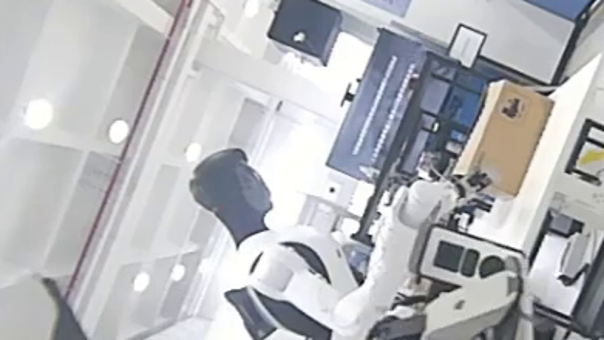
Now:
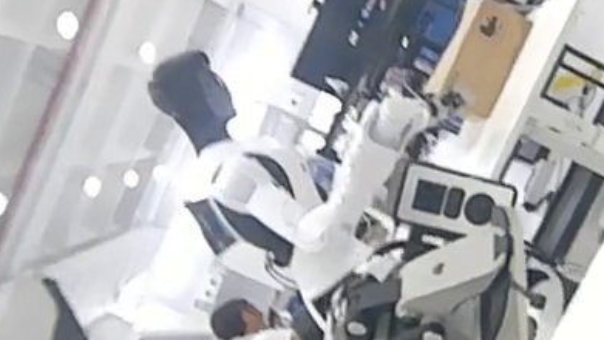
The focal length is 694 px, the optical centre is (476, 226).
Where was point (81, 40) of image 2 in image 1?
[131, 144]
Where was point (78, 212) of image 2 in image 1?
[127, 308]
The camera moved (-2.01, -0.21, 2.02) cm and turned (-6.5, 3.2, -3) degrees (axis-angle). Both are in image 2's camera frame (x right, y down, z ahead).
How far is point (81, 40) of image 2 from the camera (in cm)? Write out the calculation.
In image 1: (131, 144)
Lens distortion: small
Corrected for the turn = (131, 144) rotated by (6.5, -3.2, 3) degrees = (80, 39)
Parallax in x = 80 - 81 = -1 px, too small to triangulate
Estimated depth ≈ 474.3 cm
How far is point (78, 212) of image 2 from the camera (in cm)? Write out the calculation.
In image 1: (127, 308)
Lens distortion: small
Corrected for the turn = (127, 308) rotated by (6.5, -3.2, 3) degrees = (77, 210)
Parallax in y = 210 - 212 = -2 px, too small to triangulate
Estimated depth ≈ 521.7 cm
